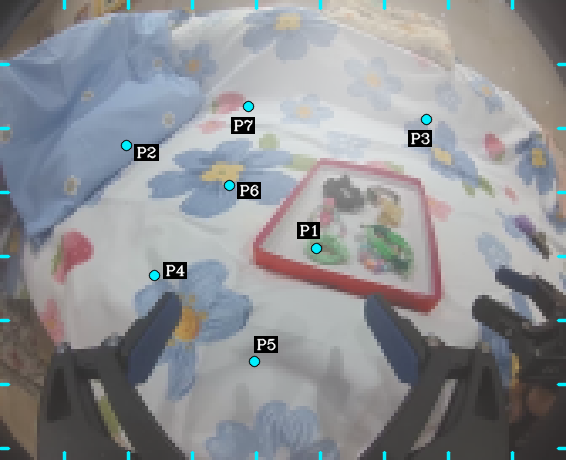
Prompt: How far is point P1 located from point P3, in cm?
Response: 58.9

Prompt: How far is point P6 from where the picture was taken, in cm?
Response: 37.2

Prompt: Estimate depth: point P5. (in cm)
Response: 13.8

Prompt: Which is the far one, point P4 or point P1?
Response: point P1

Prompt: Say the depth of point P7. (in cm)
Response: 57.4

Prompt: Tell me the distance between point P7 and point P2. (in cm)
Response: 36.3

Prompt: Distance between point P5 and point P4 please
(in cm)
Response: 15.3

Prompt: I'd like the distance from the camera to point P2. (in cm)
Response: 40.4

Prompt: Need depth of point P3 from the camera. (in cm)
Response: 47.1

